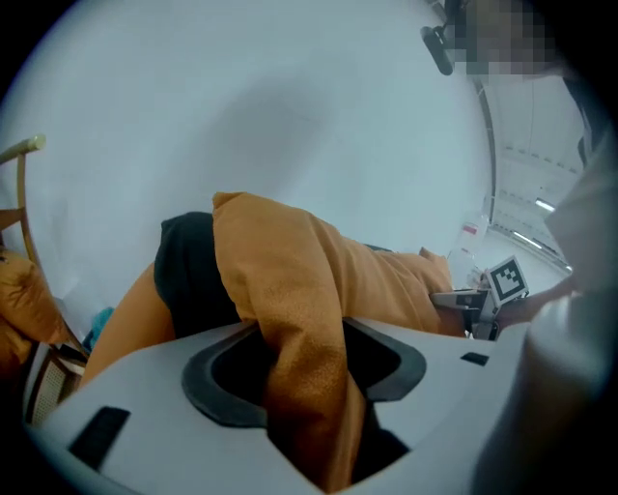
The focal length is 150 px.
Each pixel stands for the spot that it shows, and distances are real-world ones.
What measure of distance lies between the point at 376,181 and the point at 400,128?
0.243 metres

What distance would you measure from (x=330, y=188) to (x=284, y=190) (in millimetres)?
135

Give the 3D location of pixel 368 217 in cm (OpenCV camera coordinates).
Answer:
(22.5, -11.5, 49.8)

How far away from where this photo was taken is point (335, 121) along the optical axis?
313 millimetres

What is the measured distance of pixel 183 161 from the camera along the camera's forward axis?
0.740 feet

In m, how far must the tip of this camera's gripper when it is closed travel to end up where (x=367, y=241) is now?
0.501

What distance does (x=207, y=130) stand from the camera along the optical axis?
219 mm

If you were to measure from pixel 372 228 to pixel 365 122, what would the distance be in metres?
0.366

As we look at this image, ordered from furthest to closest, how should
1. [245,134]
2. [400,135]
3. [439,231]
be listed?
[439,231]
[400,135]
[245,134]

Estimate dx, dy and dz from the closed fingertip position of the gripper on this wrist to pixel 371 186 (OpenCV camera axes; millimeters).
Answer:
(211, -265, 337)

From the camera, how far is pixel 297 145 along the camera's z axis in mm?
310

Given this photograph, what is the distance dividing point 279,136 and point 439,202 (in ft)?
3.207

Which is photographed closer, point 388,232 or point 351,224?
point 351,224

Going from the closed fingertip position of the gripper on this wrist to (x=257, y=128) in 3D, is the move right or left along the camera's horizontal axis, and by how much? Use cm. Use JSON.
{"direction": "left", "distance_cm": 11.5}

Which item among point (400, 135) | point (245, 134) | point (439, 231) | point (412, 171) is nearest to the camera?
point (245, 134)

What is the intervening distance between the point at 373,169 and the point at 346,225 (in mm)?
210

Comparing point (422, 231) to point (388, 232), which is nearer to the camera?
point (388, 232)

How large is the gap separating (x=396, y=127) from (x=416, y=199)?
351mm

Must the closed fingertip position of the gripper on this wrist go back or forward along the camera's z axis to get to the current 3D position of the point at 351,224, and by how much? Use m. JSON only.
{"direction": "forward", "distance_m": 0.369}

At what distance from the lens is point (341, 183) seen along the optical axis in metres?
0.400

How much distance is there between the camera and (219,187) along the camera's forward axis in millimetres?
281

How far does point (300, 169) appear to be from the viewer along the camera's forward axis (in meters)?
0.339

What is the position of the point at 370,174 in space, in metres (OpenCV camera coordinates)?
(0.210, -0.243, 0.426)

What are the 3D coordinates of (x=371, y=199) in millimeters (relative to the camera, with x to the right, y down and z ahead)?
(227, -171, 471)

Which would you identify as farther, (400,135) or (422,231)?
(422,231)

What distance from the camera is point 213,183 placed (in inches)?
10.70

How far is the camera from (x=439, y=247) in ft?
3.143
